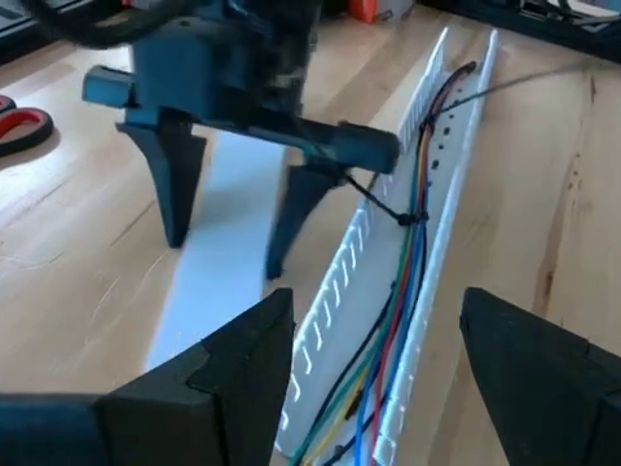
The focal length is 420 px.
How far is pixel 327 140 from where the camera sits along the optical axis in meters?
0.220

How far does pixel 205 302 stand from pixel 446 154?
0.768ft

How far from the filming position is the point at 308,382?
22.0 centimetres

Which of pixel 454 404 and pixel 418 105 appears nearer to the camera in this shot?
pixel 454 404

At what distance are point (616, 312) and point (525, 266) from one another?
0.206 ft

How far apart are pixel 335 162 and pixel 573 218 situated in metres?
0.215

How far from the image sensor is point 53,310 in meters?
0.240

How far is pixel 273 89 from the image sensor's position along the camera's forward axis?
0.226 meters

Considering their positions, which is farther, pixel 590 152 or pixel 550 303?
pixel 590 152

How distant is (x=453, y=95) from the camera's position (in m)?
0.418

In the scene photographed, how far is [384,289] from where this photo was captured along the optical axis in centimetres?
26.2

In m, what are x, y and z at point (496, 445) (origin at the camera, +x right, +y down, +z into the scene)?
(0.094, 0.107, 0.203)

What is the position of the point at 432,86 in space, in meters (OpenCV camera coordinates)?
(0.127, -0.152, 0.426)

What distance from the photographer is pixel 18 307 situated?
240 mm

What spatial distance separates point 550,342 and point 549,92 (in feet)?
1.501

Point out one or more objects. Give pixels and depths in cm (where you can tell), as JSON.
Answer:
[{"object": "ziptie", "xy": [406, 219], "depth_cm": 29.9}, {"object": "white slotted channel", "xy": [366, 246], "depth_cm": 28.3}, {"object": "cables", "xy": [406, 259]}]

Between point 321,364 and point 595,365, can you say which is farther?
point 321,364

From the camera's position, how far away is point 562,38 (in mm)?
502
